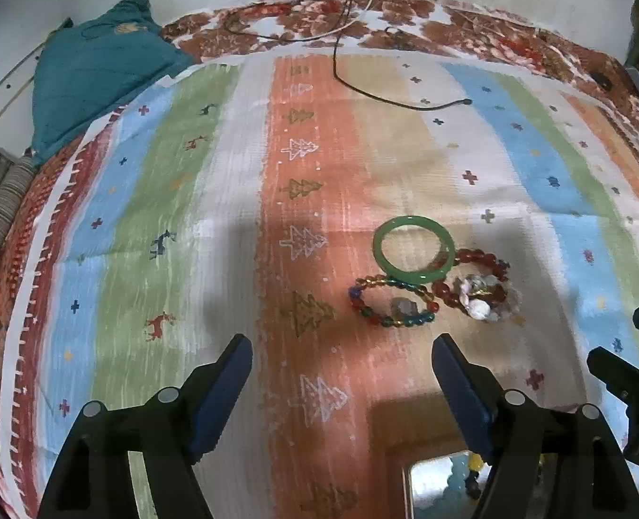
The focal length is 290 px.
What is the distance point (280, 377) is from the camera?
7.87 inches

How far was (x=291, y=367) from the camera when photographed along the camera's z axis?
20.4cm

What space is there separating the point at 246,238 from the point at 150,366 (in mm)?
146

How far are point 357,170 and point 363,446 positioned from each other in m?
0.26

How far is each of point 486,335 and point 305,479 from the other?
0.18m

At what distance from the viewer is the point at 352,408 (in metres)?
0.19

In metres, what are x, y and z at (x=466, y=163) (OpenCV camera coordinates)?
(0.173, -0.116, 0.301)

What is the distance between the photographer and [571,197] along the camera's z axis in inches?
10.78

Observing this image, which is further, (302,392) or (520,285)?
(520,285)

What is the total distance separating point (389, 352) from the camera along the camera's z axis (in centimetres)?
21.1

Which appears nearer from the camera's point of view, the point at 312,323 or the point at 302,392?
the point at 302,392

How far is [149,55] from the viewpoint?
43.3 centimetres

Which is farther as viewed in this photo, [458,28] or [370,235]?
[458,28]

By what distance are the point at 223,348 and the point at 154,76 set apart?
562 millimetres

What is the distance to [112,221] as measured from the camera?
0.29 m

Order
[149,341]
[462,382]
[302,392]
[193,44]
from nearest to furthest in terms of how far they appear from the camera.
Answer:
[462,382] → [302,392] → [149,341] → [193,44]

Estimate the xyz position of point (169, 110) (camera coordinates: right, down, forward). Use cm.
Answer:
(-25.1, -24.4, 38.7)

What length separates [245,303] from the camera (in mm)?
231

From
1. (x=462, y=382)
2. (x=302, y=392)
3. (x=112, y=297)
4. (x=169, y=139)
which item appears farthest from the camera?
(x=169, y=139)

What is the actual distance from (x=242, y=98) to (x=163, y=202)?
0.21 meters

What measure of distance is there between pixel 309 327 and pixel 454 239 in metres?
0.16

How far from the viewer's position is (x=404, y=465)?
0.409 feet

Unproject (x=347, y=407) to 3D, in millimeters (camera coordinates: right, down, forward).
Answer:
(19, 106, 189)
